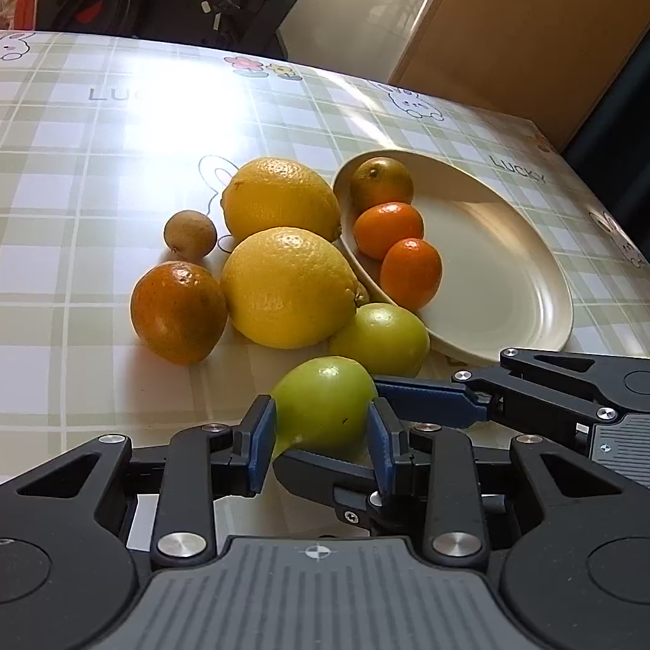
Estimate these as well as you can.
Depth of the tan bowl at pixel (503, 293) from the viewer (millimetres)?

318mm

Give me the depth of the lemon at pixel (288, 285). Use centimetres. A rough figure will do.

19cm

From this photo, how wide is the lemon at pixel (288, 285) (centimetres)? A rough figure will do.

6cm

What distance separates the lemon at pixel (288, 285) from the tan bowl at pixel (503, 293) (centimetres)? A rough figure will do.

19cm

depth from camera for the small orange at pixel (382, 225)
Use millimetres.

270mm

